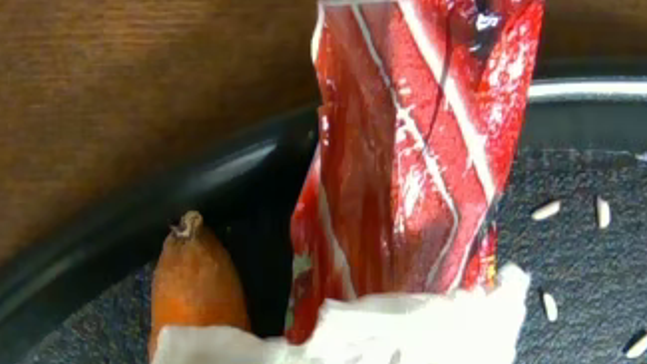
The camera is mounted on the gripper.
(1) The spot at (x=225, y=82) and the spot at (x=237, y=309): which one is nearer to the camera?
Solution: The spot at (x=237, y=309).
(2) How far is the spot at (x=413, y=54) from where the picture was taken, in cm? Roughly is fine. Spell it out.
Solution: Ten centimetres.
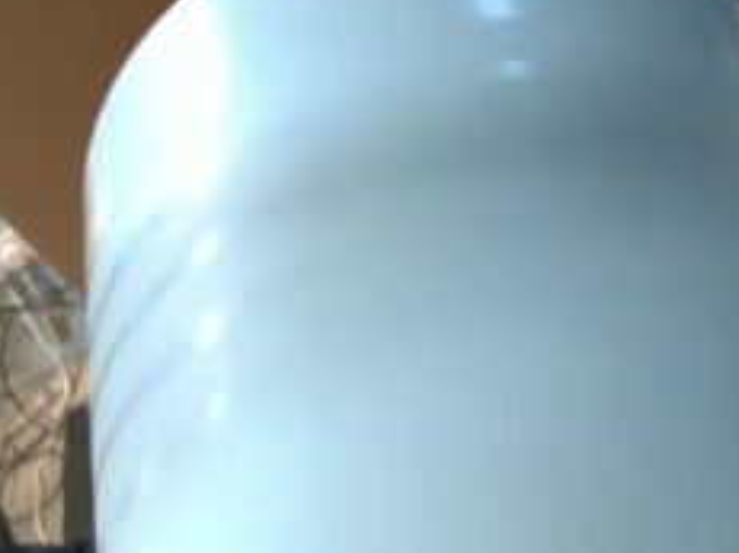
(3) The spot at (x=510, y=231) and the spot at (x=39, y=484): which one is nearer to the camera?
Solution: The spot at (x=510, y=231).
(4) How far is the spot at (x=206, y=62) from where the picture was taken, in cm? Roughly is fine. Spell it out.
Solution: Nine centimetres.
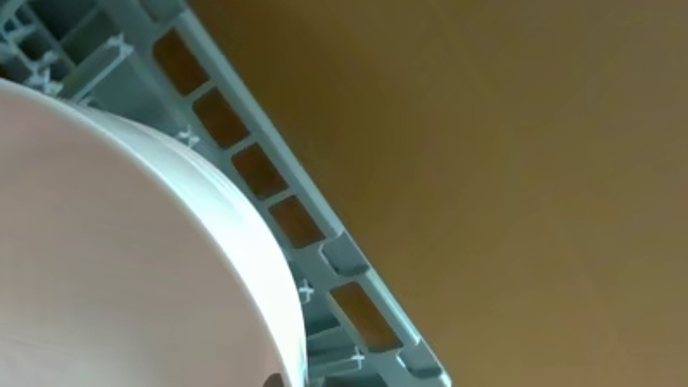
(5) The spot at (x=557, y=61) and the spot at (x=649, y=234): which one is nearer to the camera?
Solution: The spot at (x=557, y=61).
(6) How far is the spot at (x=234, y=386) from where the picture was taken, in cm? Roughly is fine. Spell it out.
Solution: Fourteen centimetres.
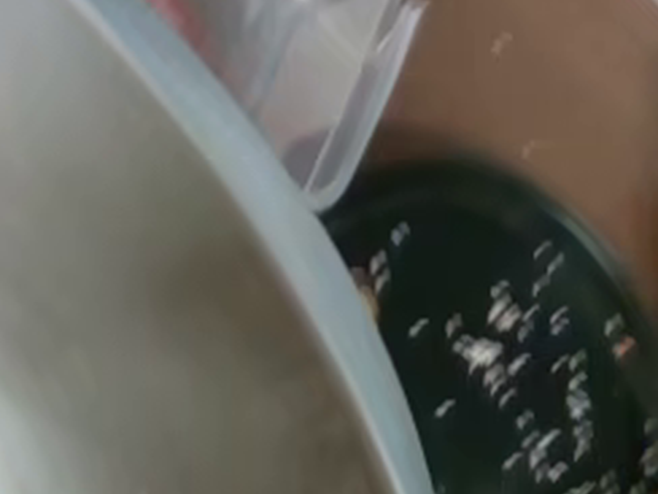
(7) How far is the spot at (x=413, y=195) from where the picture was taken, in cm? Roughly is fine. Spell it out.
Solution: Forty-five centimetres.
